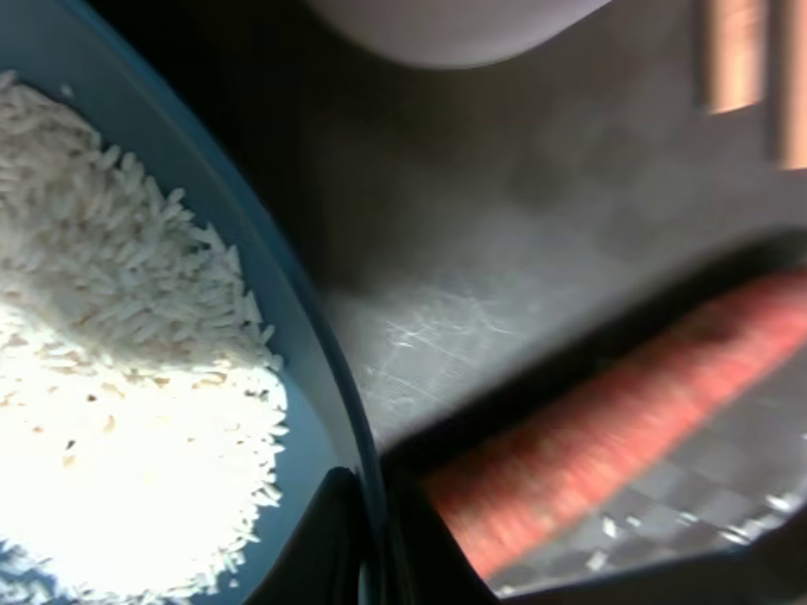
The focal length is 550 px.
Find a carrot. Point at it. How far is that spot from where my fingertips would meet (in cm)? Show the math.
Where the fingertips would meet: at (357, 496), depth ≈ 9.5 cm
Carrot: at (534, 479), depth ≈ 12.3 cm
Ahead = object depth - fingertip depth = 12.3 - 9.5 = 2.8 cm
Right of the fingertips ≈ 3.9 cm
Down from the fingertips ≈ 0.6 cm
Distance = sqrt(ahead^2 + right^2 + down^2) = sqrt(2.8^2 + 3.9^2 + 0.6^2) = 4.8 cm
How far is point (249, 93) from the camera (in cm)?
10.9
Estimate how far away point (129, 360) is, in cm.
12.1
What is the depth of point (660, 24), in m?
0.104
